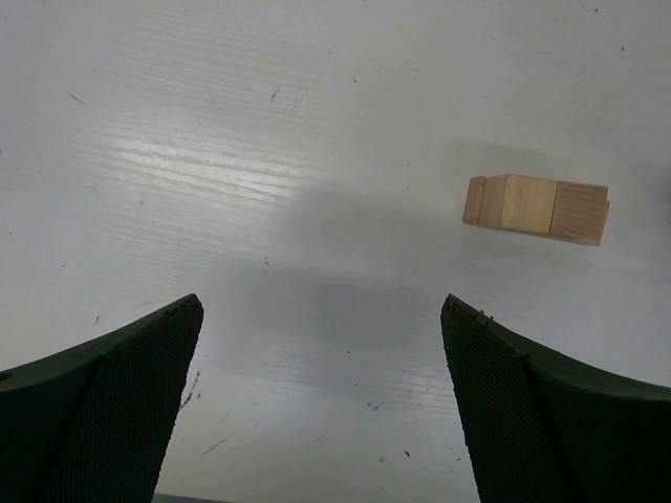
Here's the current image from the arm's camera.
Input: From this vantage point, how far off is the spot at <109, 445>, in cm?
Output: 9.2
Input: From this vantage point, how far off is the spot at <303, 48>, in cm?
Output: 24.8
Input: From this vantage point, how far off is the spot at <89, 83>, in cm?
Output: 24.1
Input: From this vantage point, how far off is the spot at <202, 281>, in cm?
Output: 25.9
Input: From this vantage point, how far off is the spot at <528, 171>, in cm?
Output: 26.8
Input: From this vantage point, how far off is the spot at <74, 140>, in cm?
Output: 24.4
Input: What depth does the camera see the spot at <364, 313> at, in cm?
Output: 27.0
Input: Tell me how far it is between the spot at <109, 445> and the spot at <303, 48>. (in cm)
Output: 23.2
